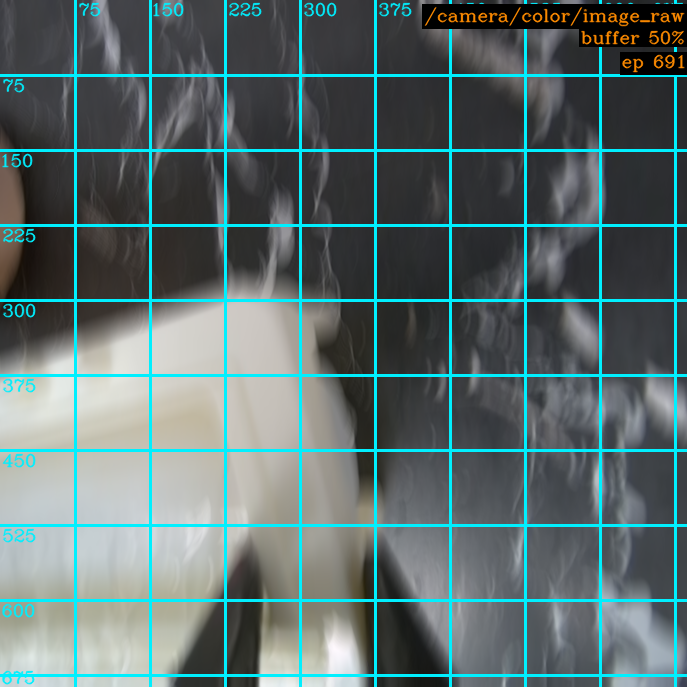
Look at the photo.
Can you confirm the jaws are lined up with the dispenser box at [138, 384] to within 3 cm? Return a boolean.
false

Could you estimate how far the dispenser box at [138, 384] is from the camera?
8.5 cm

